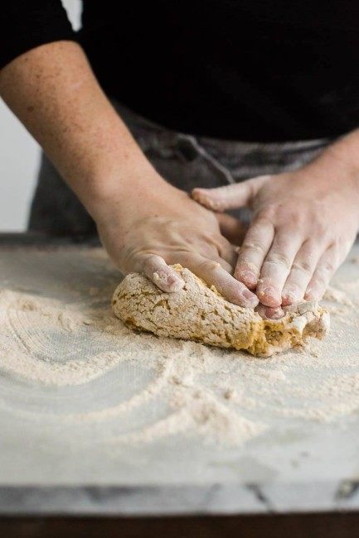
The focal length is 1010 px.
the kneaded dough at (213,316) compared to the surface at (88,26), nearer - The kneaded dough at (213,316).
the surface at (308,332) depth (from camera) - 91.0 centimeters.
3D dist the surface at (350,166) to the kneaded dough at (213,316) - 29.0 centimeters.
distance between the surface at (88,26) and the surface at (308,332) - 48.9 centimeters.
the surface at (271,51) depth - 110.8 centimeters.
